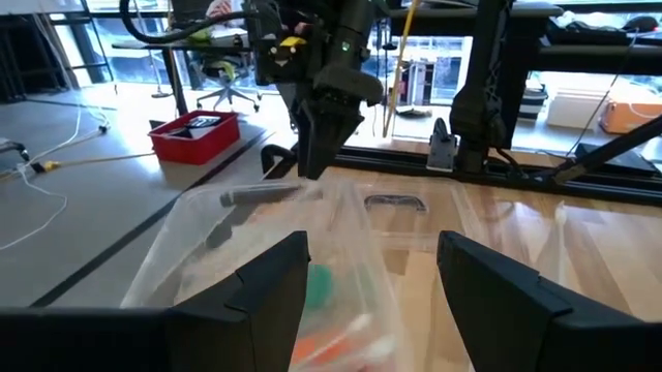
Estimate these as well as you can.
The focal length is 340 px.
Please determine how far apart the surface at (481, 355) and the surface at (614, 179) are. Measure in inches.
29.9in
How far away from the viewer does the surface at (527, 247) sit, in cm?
49.4cm
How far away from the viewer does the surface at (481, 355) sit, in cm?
7.7cm
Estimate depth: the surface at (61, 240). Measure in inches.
68.5in
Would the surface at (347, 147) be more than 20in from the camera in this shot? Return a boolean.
true
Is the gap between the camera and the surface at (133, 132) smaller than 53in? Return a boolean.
false
